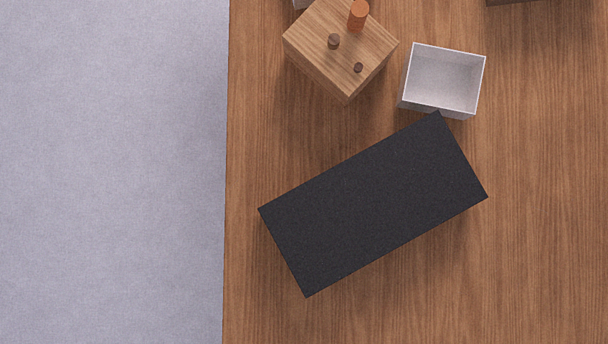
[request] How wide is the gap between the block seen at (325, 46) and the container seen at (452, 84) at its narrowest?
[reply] 2.1 centimeters
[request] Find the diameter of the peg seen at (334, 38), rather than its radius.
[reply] 1.4 centimeters
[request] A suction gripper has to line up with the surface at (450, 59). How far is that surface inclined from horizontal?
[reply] 88°
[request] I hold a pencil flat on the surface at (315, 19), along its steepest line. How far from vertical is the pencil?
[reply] 90°
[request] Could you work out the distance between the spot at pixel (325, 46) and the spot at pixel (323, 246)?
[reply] 23.7 centimeters
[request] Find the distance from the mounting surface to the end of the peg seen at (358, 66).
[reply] 0.9 centimeters
